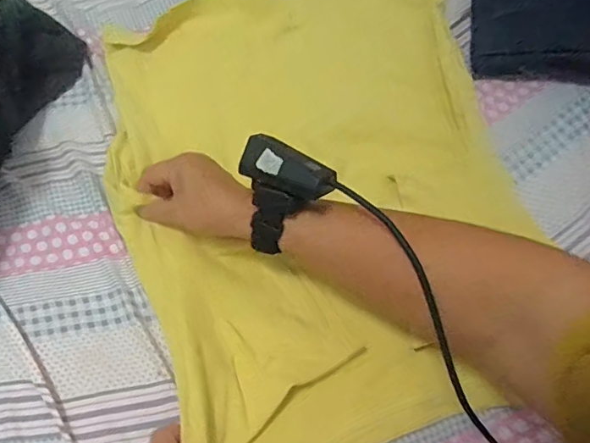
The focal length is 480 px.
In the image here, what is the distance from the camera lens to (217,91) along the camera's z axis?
57.3 cm

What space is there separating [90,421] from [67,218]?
205 mm

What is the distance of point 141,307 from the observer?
0.43 m

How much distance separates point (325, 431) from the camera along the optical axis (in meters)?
0.38

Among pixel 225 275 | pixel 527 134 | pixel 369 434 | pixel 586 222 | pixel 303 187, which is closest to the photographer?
pixel 303 187

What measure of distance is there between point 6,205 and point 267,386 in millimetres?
327

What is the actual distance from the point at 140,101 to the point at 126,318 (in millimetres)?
247

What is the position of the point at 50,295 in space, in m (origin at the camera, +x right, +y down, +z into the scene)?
(-0.230, 0.070, 0.429)

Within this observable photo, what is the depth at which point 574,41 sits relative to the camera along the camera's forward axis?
55.0cm

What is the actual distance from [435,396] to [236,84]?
401mm

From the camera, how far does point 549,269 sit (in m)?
0.31

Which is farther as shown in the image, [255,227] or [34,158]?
[34,158]

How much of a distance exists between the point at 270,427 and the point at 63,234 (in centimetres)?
27.4

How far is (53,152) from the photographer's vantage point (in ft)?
1.70

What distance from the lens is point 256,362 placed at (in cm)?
39.5

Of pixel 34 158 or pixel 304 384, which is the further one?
pixel 34 158

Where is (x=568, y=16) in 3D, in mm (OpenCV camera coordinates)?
(280, -209, 554)

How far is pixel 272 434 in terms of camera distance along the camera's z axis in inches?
14.76

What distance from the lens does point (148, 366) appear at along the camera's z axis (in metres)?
0.40

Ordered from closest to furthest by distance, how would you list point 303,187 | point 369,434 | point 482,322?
point 482,322 < point 303,187 < point 369,434

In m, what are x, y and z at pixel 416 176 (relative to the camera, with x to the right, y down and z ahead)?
(0.116, -0.041, 0.490)

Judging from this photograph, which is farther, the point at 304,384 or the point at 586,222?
the point at 586,222

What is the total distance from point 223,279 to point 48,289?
169 millimetres
